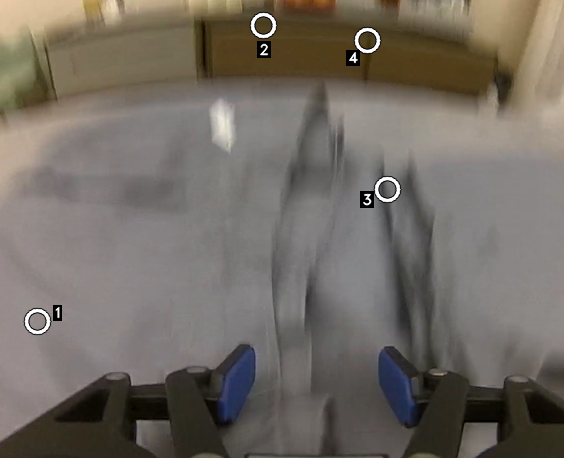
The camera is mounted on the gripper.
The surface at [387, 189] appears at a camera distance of 23 cm.
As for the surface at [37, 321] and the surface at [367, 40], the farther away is the surface at [367, 40].
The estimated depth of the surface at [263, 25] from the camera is 109 cm.
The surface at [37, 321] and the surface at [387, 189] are 22 cm apart.
